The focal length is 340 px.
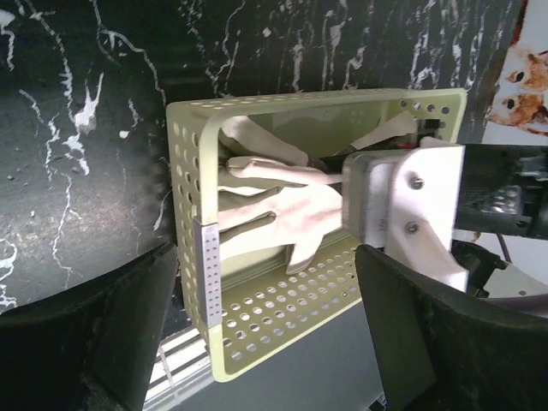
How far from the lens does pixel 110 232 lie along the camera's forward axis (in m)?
0.245

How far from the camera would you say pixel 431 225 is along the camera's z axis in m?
0.147

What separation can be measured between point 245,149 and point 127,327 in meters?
0.169

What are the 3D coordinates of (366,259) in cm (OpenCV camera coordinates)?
(3.9, 2.0, 13.3)

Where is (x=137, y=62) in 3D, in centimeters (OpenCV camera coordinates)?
(-8.4, -9.4, 21.4)

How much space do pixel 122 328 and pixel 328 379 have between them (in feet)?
1.875

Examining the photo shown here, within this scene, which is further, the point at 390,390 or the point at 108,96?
the point at 108,96

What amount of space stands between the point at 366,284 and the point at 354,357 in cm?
55.5

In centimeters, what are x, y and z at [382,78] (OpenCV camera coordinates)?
(12.8, -14.6, 37.3)

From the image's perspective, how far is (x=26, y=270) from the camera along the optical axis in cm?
21.9

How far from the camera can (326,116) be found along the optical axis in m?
0.336

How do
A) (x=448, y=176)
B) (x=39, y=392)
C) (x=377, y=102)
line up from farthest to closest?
(x=377, y=102) > (x=448, y=176) > (x=39, y=392)

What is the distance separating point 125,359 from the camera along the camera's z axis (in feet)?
0.315

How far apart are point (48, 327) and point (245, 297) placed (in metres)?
0.282

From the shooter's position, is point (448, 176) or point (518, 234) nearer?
point (448, 176)

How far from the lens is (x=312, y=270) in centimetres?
38.3

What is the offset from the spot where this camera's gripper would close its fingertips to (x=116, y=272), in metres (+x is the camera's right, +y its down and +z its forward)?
(-0.047, 0.002, -0.044)

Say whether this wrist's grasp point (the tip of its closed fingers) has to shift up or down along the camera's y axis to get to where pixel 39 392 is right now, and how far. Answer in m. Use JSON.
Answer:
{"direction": "down", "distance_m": 0.017}

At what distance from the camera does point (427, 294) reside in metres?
0.087

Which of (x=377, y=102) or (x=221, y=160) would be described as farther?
(x=377, y=102)

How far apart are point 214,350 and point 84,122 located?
17.6cm

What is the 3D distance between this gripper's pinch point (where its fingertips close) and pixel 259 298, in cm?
20.1

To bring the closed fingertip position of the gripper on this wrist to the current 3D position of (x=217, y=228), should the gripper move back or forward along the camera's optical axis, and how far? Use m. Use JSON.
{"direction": "forward", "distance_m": 0.049}

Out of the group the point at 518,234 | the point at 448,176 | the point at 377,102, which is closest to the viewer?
the point at 448,176

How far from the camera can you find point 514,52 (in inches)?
23.60

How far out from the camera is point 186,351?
339 millimetres

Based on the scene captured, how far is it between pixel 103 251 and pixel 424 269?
0.707 ft
